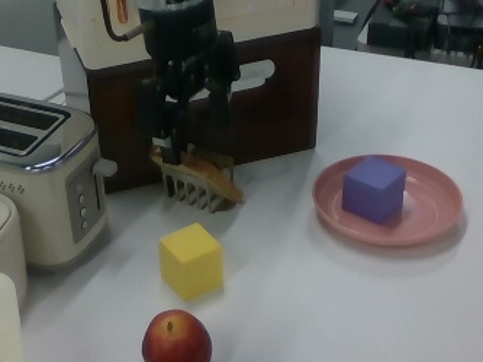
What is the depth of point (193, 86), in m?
0.88
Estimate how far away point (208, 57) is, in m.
0.91
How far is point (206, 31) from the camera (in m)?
0.85
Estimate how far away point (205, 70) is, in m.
0.90
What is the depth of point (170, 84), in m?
0.87
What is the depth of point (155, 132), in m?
0.86
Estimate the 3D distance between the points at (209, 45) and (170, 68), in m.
0.04
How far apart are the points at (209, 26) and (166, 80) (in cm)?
6.7
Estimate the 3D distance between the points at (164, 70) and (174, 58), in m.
0.02
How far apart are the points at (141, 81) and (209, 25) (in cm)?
8.5
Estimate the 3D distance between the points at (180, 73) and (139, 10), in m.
0.07
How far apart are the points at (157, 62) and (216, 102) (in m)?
0.12
